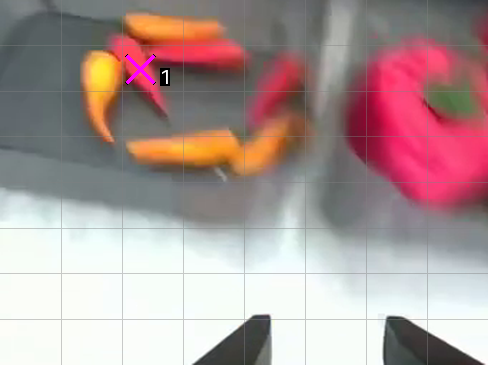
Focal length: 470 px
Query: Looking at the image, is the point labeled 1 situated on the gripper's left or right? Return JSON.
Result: {"value": "left"}
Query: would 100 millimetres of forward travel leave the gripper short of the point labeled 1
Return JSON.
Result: {"value": true}
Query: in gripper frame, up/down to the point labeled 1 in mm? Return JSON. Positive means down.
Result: {"down_mm": -61}
